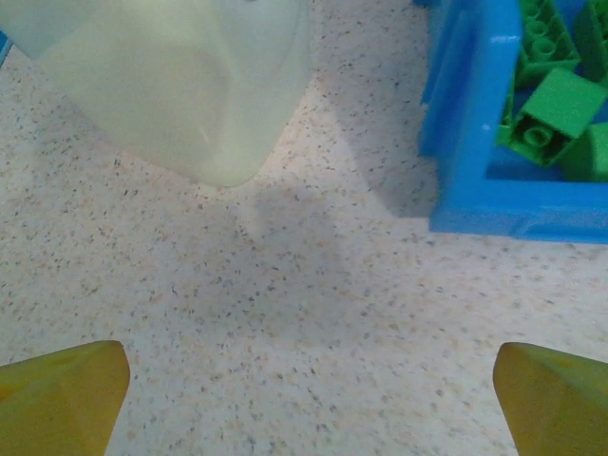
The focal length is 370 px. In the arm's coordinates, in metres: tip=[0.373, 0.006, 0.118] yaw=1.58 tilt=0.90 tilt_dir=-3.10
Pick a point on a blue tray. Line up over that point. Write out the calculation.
Blue tray: pixel (495, 192)
Going straight down, the gripper lands at: (317, 378)
Gap right in the picture ≈ 0.080 m
Gap up in the picture ≈ 0.073 m
Picture right, in the arm's axes = (cos(yaw), sin(yaw)) = (cos(1.58), sin(1.58)) = (-0.009, 1.000)
Picture up, in the arm's axes = (-sin(yaw), cos(yaw)) = (-1.000, -0.009)
Move = gap right * picture right + gap up * picture up = 0.080 * (-0.009, 1.000) + 0.073 * (-1.000, -0.009) = (-0.074, 0.079) m
Goal = tip + move = (0.373, 0.006) + (-0.074, 0.079) = (0.299, 0.085) m
Length of the move = sqrt((-0.074)^2 + 0.079^2) = 0.108 m
Lined up already (within 0.02 m)? 0.108 >= 0.02, so no
